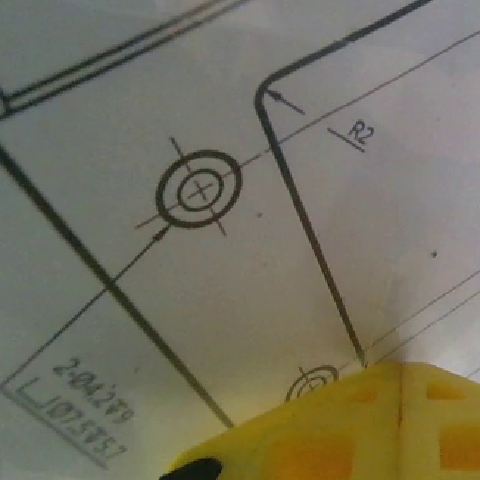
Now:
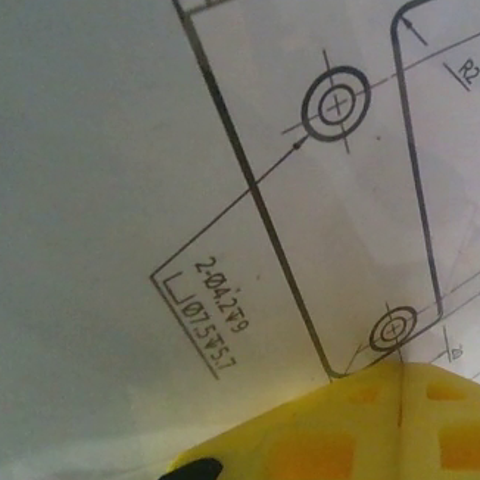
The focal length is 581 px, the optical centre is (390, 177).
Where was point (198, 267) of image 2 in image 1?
[57, 370]
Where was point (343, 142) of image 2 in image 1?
[216, 225]
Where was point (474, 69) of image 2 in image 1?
[367, 130]
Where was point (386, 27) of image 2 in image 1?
[249, 103]
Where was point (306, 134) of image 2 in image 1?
[168, 225]
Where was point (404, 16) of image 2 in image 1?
[269, 89]
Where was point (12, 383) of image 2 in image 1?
out of view
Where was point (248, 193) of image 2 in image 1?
[105, 292]
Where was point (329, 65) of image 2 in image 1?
[181, 152]
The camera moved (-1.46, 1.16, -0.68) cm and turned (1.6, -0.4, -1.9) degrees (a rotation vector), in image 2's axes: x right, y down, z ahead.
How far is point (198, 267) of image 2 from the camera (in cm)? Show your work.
In image 1: (57, 370)
Lens distortion: too large to triangulate
Depth by eye ~ 7.3 cm
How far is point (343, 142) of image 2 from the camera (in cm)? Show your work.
In image 1: (216, 225)
Lens distortion: small
Without the rotation = (216, 225) rotated by (-1.6, 0.4, 1.9) degrees = (218, 236)
Parallax in x = 218 - 343 = -125 px
Pixels from centre = 218 - 390 = -172 px
Depth = (focal length * move right - pixels from centre * move ahead) / parallax = (581 * (-1.46) - (-172) * (-0.68)) / (-125) = (-848.26 - 116.96) / (-125) = -965.22 / (-125) = 7.7 cm
